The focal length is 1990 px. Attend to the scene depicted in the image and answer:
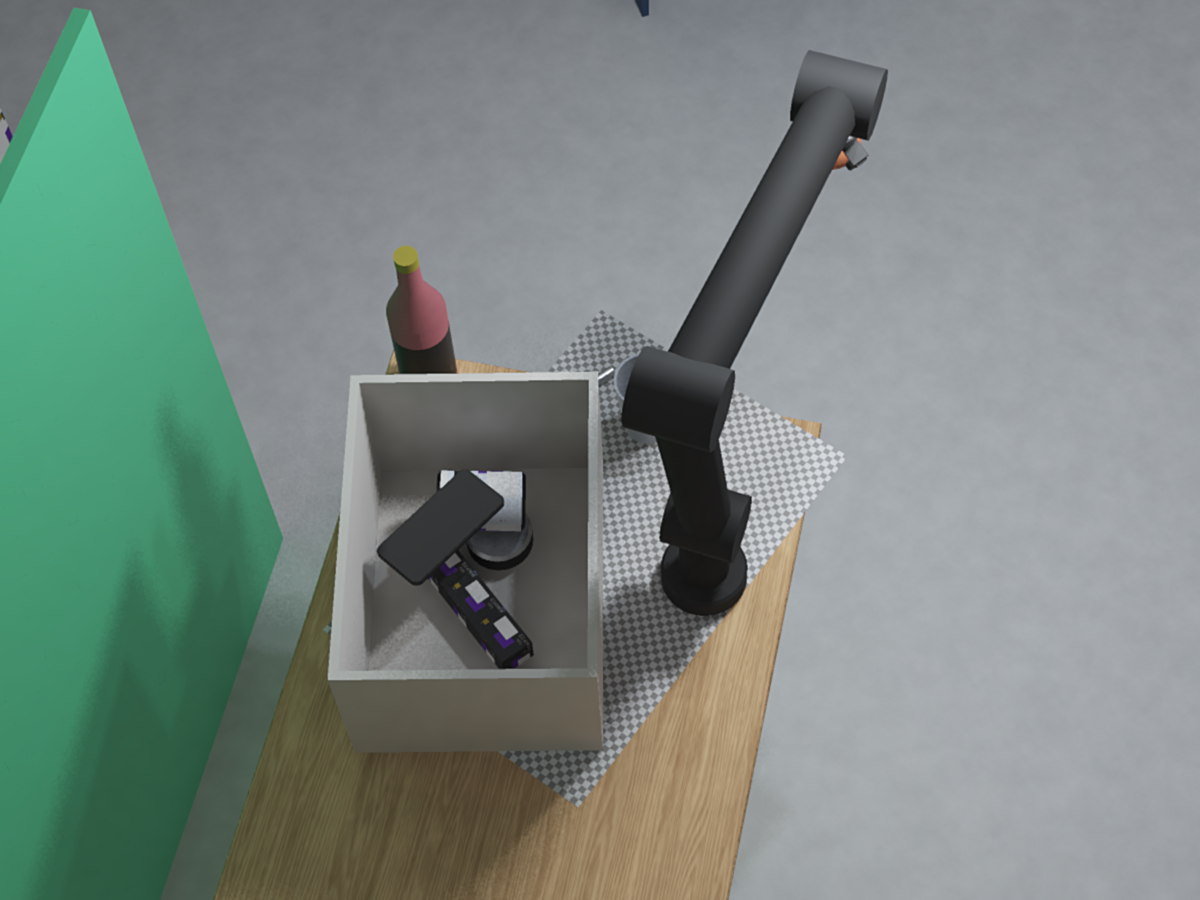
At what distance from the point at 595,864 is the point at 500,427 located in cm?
55.5

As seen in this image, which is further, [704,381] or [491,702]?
[491,702]

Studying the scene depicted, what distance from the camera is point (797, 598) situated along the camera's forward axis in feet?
10.662

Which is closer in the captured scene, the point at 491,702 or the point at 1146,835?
the point at 491,702

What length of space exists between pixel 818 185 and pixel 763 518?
1.852 ft

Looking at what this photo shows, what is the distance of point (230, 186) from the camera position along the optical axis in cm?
370.9

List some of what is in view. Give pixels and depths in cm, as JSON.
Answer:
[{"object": "bottle", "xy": [418, 321], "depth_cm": 246.6}]

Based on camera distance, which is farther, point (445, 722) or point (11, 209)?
point (445, 722)

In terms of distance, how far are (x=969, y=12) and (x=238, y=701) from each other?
193.1cm

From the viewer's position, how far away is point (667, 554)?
8.141 ft

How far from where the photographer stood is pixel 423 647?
2.463 m

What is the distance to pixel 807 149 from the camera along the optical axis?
6.963 feet

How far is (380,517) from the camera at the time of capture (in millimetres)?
2556

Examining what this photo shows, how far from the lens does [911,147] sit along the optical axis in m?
3.706

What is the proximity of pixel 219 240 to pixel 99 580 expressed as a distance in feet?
4.026

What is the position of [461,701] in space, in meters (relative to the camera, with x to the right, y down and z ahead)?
(-0.158, 0.286, 2.262)

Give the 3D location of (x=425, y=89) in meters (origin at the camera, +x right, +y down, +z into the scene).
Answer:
(-0.335, -0.692, 3.812)

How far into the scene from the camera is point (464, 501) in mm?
2421
